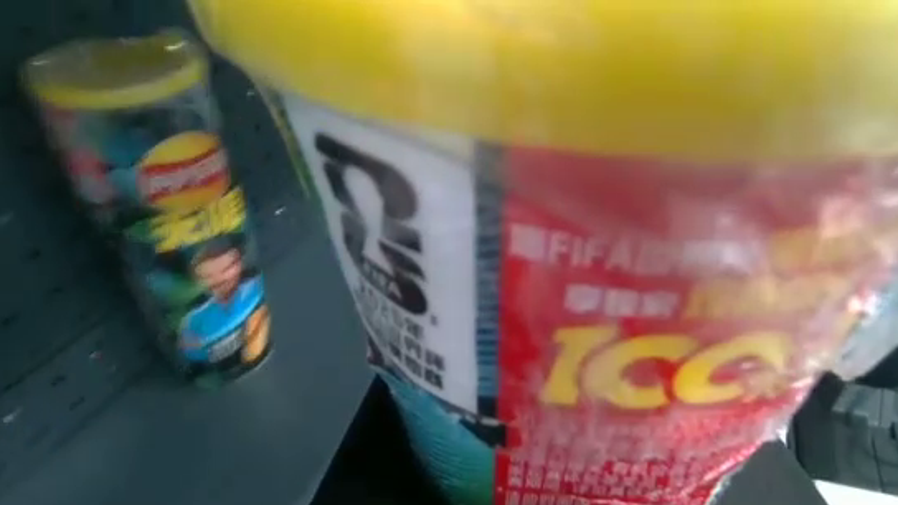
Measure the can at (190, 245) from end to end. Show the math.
Real span ≈ 19.3 cm
Edge pixels: (102, 40), (245, 370)
Span in the image = √((245 - 102)² + (370 - 40)²) = 360 px
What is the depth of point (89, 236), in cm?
30.0
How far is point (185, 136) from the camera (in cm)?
25.5
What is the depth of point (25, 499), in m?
0.298
